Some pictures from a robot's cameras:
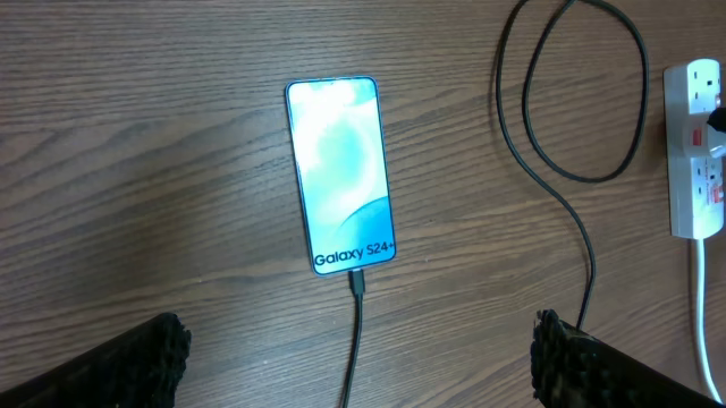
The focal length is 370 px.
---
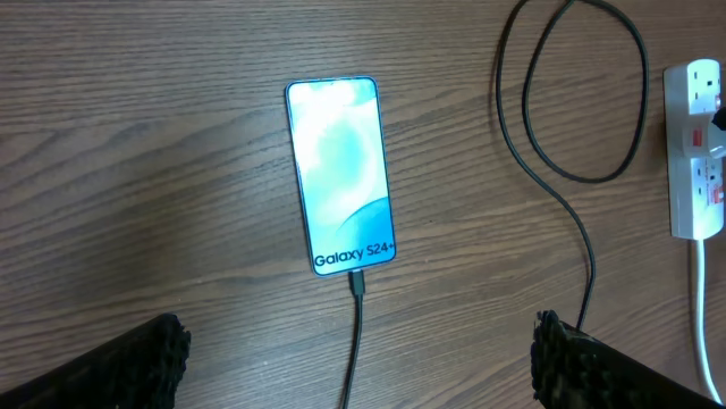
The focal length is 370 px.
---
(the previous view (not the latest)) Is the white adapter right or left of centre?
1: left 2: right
2
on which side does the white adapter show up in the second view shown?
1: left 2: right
2
